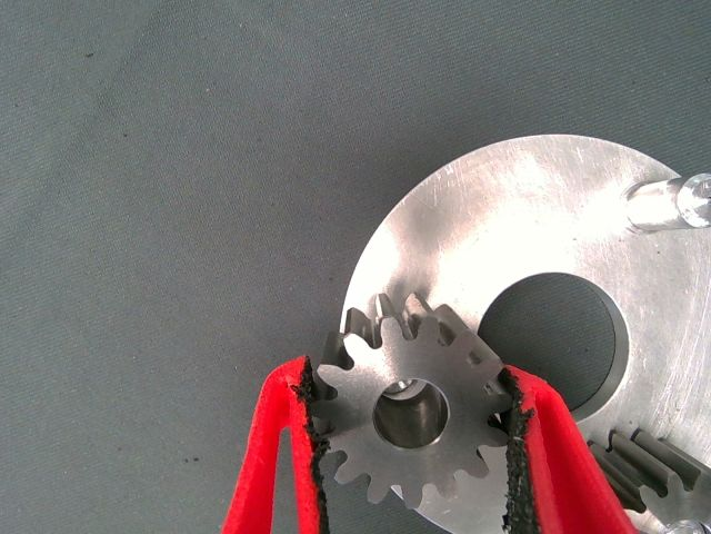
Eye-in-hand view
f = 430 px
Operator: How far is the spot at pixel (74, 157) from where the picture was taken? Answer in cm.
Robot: 13.8 centimeters, roughly.
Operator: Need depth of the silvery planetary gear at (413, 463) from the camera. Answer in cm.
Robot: Depth: 8.8 centimeters.
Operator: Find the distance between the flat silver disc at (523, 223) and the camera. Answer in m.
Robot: Roughly 0.133 meters.
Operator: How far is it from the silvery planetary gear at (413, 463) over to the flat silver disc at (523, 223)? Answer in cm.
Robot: roughly 8.0 centimeters
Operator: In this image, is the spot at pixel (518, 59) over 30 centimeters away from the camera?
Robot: No
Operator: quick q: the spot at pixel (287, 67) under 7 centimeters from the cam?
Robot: No
